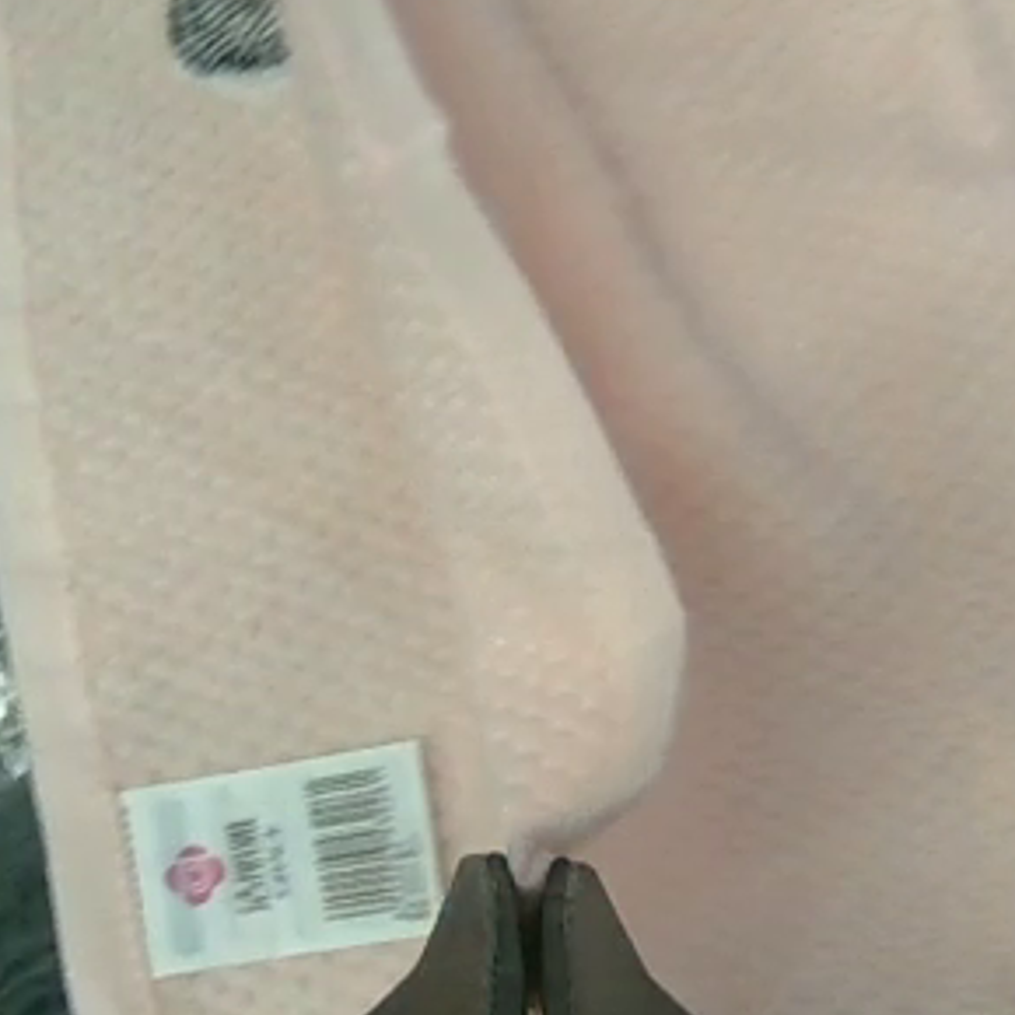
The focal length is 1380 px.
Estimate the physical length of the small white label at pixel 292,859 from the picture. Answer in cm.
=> About 4.6 cm.
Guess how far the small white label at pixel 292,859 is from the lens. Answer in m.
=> Somewhere near 0.215 m.
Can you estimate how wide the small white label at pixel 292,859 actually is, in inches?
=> Probably around 1.2 in.
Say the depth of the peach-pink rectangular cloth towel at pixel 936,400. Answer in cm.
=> Around 21.6 cm.
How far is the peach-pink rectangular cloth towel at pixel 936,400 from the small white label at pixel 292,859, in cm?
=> Around 12.5 cm, point to point.
